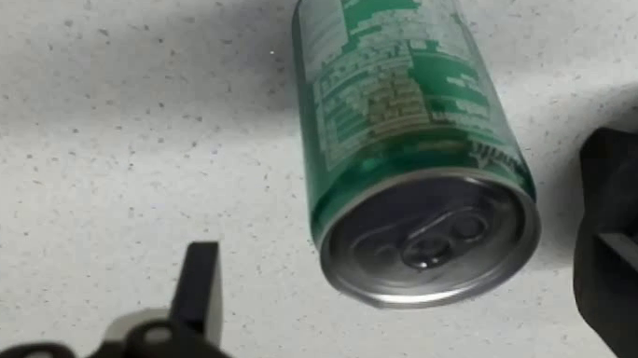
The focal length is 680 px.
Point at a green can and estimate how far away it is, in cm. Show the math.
Pixel: (415, 121)
Edges: (302, 139), (504, 114)
Size in pixels = √((504 - 302)² + (139 - 114)²) = 204 px
Real size ≈ 5.2 cm
Distance from the camera = focal length · real size / size in pixels = 680 · 5.2 / 204 = 17.3 cm
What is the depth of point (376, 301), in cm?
18.4
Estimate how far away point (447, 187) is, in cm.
15.3
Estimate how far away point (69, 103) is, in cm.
26.1
